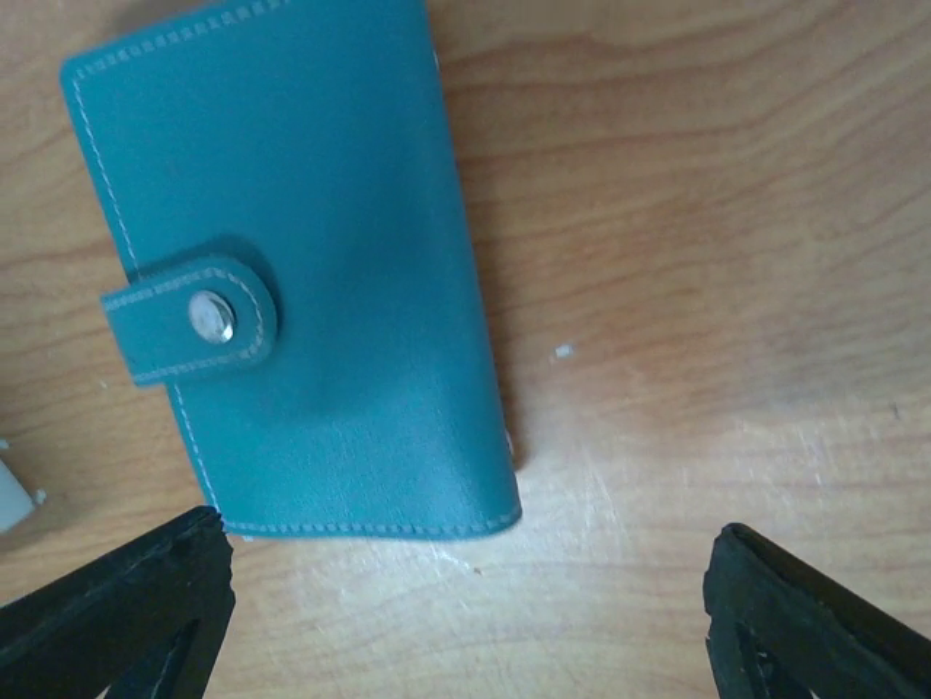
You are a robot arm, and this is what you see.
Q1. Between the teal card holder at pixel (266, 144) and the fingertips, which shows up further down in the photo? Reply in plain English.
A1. In the photo, the fingertips appear further down.

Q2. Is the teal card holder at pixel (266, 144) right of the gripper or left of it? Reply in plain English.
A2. The lateral correction needed for the teal card holder is to the left.

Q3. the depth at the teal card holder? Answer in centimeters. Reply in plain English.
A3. From the lens, the teal card holder is about 9.9 cm away.

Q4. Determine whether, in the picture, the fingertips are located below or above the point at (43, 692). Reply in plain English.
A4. The fingertips appear above the point at (43, 692) in the picture.

